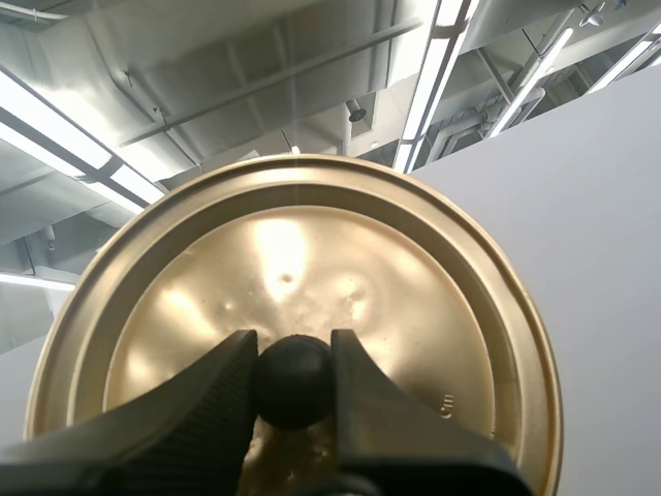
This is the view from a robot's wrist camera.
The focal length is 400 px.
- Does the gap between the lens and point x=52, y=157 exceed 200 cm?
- no
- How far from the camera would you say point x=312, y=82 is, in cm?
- 188.6 cm
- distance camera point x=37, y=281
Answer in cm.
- 222.0 cm
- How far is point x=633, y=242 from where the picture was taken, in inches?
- 13.3 in
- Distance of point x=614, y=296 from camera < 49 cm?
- yes
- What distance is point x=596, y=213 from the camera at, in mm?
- 354 mm
